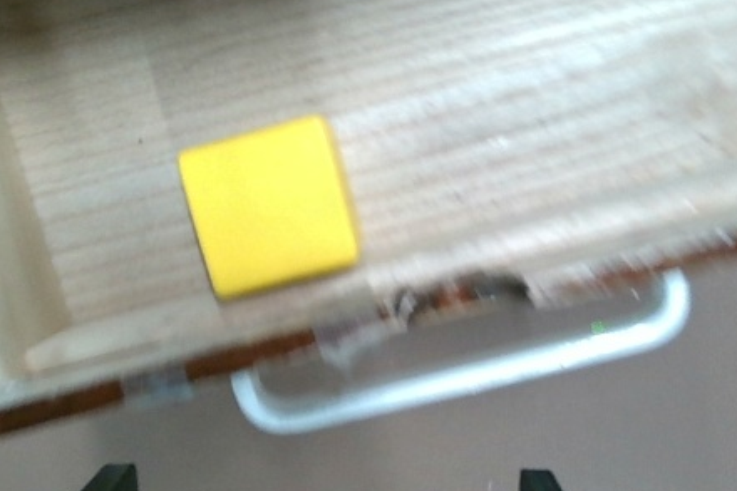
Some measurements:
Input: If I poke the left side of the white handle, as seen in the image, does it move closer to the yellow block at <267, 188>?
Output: no
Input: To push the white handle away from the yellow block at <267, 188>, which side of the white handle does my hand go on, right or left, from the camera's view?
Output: left
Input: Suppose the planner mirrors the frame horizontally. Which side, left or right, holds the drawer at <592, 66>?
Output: left
